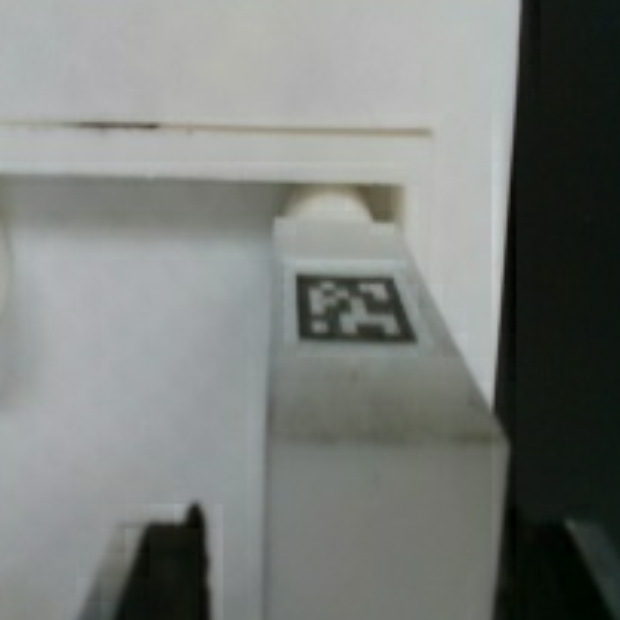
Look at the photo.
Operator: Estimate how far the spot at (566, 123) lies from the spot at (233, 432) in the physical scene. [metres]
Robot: 0.121 metres
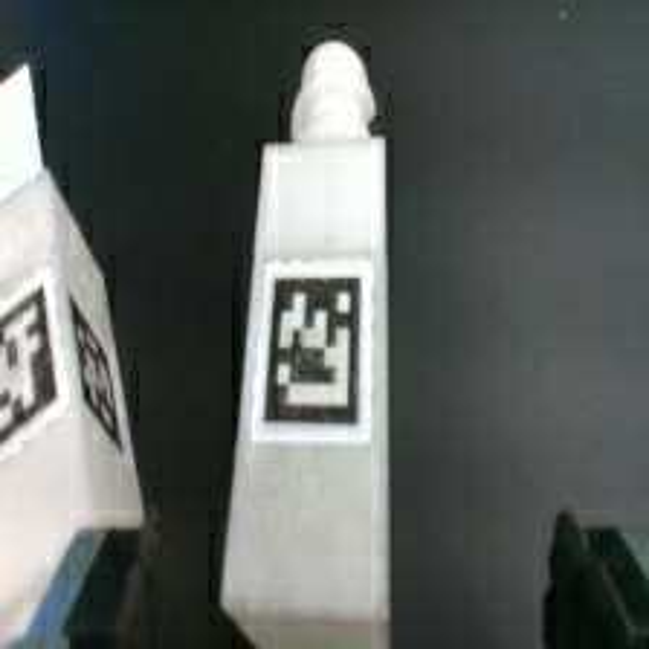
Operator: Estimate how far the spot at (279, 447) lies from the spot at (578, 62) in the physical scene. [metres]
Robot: 0.123 metres
